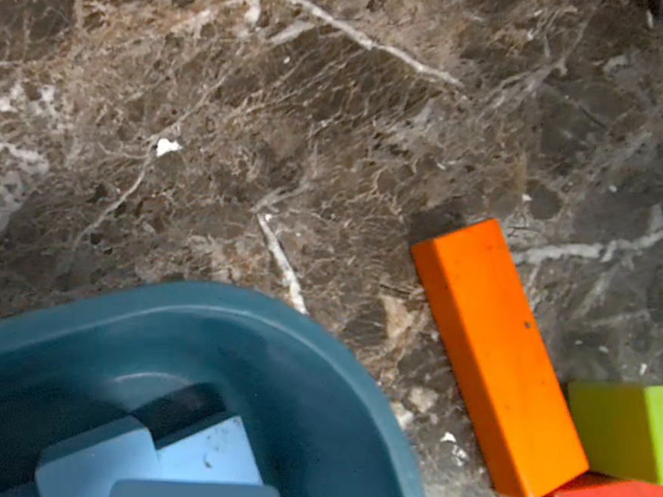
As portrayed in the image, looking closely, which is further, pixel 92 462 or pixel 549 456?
pixel 549 456

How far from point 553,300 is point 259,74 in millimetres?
145

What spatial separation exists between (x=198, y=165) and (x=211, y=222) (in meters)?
0.020

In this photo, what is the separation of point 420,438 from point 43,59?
18.2 centimetres

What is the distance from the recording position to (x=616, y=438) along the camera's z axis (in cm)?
21.5

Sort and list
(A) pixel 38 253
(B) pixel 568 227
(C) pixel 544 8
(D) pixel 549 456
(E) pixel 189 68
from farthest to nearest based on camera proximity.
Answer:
(C) pixel 544 8, (B) pixel 568 227, (D) pixel 549 456, (E) pixel 189 68, (A) pixel 38 253

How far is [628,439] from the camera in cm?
21.1

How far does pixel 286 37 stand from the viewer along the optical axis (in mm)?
205

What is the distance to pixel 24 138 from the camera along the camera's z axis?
0.149m

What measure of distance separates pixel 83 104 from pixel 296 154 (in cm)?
7.9

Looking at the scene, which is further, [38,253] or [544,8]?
[544,8]

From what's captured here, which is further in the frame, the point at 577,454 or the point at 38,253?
the point at 577,454

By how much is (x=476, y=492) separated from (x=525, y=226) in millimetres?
101

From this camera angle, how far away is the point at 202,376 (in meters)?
0.154

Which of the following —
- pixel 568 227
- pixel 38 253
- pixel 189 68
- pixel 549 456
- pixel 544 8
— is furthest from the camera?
pixel 544 8

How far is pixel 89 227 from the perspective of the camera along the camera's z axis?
15.5cm

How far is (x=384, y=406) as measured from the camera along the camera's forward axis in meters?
0.117

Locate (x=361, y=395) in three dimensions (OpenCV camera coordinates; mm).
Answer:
(5, 29, 114)

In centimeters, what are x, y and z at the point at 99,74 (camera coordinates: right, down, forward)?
(-8.0, -5.8, 16.6)

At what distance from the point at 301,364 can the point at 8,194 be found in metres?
0.106

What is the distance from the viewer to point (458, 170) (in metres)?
0.231

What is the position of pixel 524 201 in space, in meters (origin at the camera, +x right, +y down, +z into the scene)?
(0.073, -0.018, 0.243)

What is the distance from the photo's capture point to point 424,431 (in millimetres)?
200
